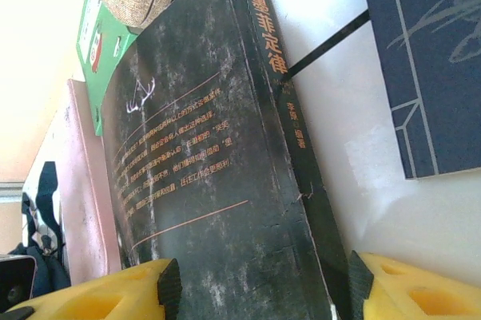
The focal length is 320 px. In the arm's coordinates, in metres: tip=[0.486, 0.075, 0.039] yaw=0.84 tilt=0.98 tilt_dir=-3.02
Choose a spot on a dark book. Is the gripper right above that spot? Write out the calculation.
Dark book: at (441, 17)
Where the gripper would land: (280, 270)
Gap right in the image: about 0.047 m
Gap up in the image: about 0.065 m
Image right, in the arm's axes = (cos(yaw), sin(yaw)) = (cos(0.84), sin(0.84)) = (0.667, 0.745)
Image up, in the arm's axes = (-sin(yaw), cos(yaw)) = (-0.745, 0.667)
Move = gap right * image right + gap up * image up = 0.047 * (0.667, 0.745) + 0.065 * (-0.745, 0.667) = (-0.017, 0.078) m
Goal = tip + move = (0.486, 0.075) + (-0.017, 0.078) = (0.469, 0.153) m
Distance to move = sqrt((-0.017)^2 + 0.078^2) = 0.080 m
Lined up (within 0.02 m)? 0.080 >= 0.02, so no
